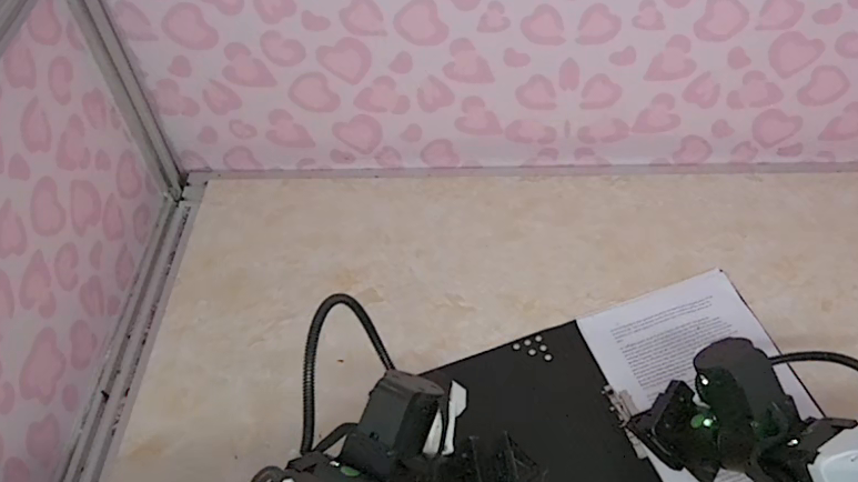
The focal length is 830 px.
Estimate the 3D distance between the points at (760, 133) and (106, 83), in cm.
91.6
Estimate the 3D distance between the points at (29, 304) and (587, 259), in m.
0.676
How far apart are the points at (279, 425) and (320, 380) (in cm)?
30.8
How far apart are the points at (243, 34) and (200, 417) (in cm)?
49.2
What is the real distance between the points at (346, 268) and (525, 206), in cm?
26.7
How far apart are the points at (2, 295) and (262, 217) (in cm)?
36.0
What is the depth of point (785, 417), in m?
0.733
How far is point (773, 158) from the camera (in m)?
1.269
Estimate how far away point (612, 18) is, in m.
1.078
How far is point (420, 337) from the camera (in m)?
1.055
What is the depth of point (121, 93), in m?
1.122
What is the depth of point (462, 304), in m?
1.091
